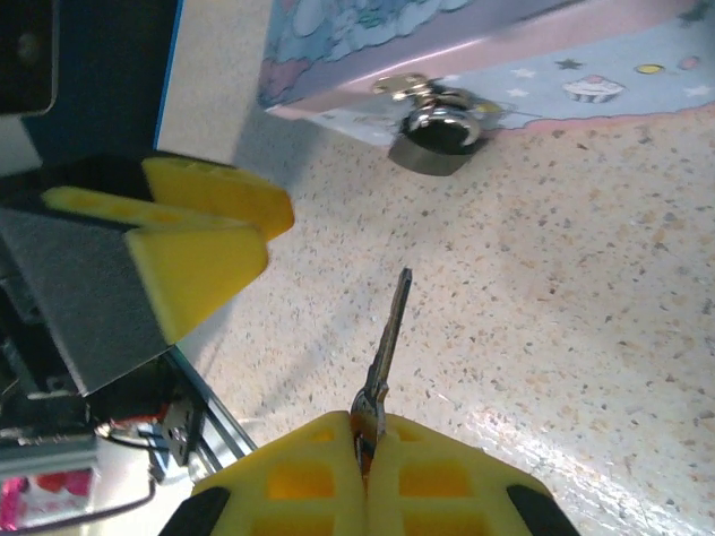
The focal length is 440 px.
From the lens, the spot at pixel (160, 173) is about 17 centimetres away.
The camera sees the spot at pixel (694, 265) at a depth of 13 centimetres.
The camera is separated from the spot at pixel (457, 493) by 7 centimetres.
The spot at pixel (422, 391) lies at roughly 21 centimetres from the camera.
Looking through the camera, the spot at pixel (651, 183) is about 14 centimetres away.
